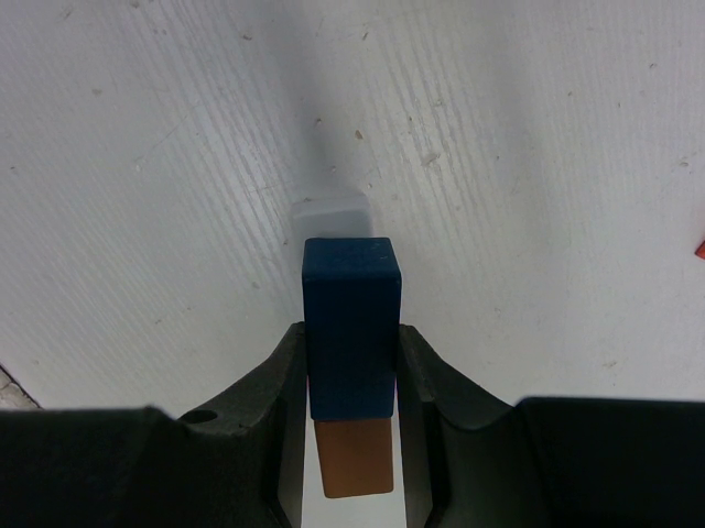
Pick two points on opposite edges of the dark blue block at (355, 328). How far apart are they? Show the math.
Real size ≈ 2.9 cm
Edges: (305, 330), (398, 328)
Apparent size = √((398 − 305)² + (330 − 328)²) = 93 px
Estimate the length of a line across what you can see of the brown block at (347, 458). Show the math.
Real size ≈ 2.6 cm
Edges: (320, 460), (392, 456)
Apparent size = √((392 − 320)² + (460 − 456)²) = 72 px
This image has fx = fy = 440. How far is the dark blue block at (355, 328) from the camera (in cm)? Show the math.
Distance = focal length × real size / apparent size = 440 × 2.9 / 93 = 13.7 cm
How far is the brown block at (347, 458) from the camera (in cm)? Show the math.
Distance = focal length × real size / apparent size = 440 × 2.6 / 72 = 15.9 cm
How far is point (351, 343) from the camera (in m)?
0.137
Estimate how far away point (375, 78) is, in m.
0.151
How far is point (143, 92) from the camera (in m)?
0.148
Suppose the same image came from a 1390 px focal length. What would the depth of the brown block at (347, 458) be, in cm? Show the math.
Distance = focal length × real size / apparent size = 1390 × 2.6 / 72 = 50.2 cm
